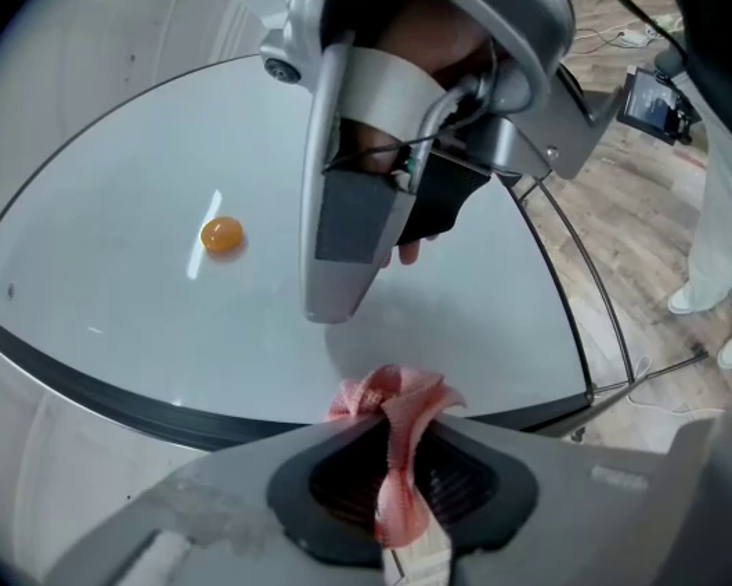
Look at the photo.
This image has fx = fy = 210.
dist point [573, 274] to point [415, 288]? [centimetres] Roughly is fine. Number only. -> 120
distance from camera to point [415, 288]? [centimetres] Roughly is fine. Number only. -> 17
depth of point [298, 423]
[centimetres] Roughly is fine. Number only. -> 10
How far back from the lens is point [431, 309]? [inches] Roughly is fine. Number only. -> 6
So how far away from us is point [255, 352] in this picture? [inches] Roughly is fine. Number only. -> 4
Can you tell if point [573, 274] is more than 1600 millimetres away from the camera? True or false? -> False.
